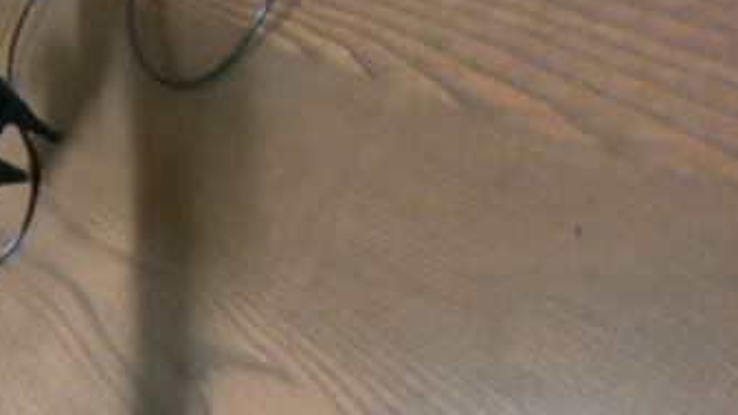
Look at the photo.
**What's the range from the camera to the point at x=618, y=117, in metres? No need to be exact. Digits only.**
0.35

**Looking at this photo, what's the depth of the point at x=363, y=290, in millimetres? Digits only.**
399

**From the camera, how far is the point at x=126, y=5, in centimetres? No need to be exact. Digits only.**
64

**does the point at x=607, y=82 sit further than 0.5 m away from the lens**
nope

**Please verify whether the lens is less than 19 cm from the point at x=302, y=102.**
nope

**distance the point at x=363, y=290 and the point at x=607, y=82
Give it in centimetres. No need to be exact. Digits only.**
17

